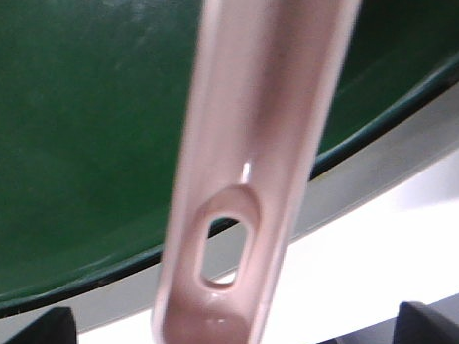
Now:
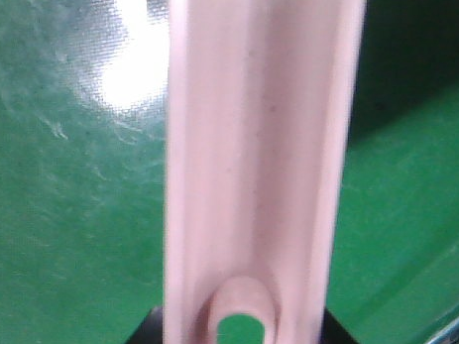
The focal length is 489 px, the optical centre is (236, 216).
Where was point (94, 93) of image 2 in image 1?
out of view
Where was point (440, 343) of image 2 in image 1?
[446, 75]
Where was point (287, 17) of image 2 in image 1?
out of view
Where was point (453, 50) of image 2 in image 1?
out of view
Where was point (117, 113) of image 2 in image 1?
out of view
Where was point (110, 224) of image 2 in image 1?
out of view
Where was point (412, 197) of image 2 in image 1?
out of view
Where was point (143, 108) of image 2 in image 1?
out of view
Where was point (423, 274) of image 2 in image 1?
out of view
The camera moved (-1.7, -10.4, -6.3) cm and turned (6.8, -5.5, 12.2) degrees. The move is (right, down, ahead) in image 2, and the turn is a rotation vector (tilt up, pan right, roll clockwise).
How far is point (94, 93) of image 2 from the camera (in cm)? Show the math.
In image 1: out of view, so can't triangulate
Depth ≈ 16.8 cm
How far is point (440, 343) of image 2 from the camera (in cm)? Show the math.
In image 1: (446, 75)
Lens distortion: small
Corrected for the turn = (446, 75) rotated by (-6.8, 5.5, -12.2) degrees = (466, 85)
Shift in y = 85 - 343 = -258 px
Pixels from centre = 85 - 216 = -131 px
Depth = (focal length × move down - pixels from centre × move ahead) / shift = (489 × (-10.4) - (-131) × (-6.3)) / (-258) = (-5085.6 - 825.3) / (-258) = -5910.9 / (-258) = 22.9 cm
